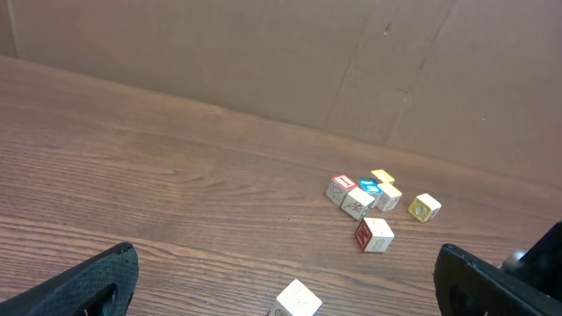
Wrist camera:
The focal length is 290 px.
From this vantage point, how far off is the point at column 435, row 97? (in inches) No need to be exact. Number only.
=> 24
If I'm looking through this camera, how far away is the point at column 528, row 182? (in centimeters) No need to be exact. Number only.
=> 71
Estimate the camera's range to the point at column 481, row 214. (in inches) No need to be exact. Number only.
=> 20
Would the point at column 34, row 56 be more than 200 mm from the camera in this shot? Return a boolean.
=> True
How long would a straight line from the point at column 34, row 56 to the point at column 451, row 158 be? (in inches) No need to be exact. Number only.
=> 37
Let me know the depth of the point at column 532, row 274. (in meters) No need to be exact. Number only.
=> 0.14
